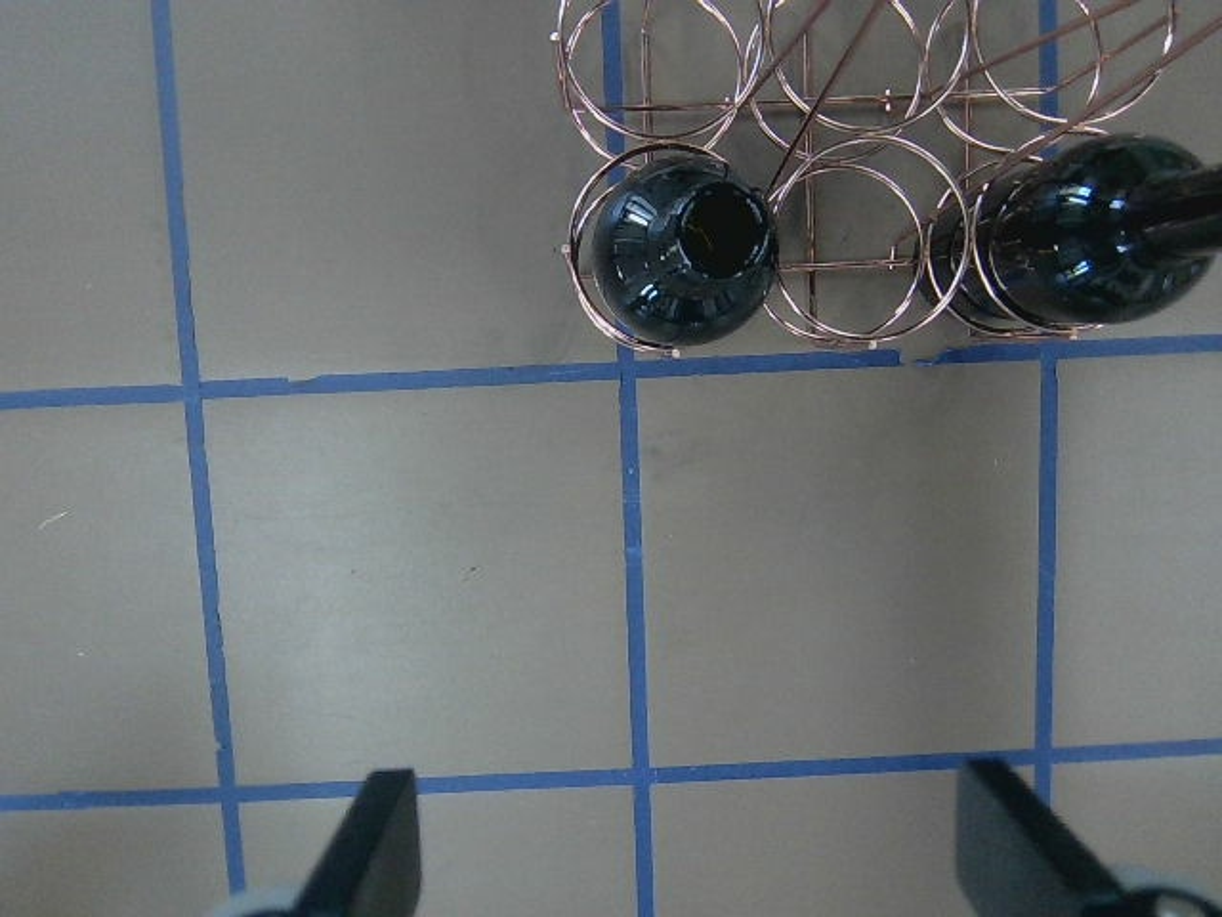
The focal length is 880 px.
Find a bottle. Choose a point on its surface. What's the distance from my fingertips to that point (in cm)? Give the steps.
Where the fingertips would meet: pixel (682, 784), depth ≈ 16.0 cm
Bottle: pixel (684, 237), depth ≈ 23.7 cm
Ahead = object depth − fingertip depth = 23.7 − 16.0 = 7.7 cm
Right of the fingertips ≈ 0.6 cm
Down from the fingertips ≈ -11.8 cm
Straight-line distance = √(ahead² + right² + down²) = √(7.7² + 0.6² + (-11.8)²) = 14.1 cm
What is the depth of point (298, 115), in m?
0.478
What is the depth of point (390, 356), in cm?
49.3
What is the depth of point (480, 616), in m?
0.511
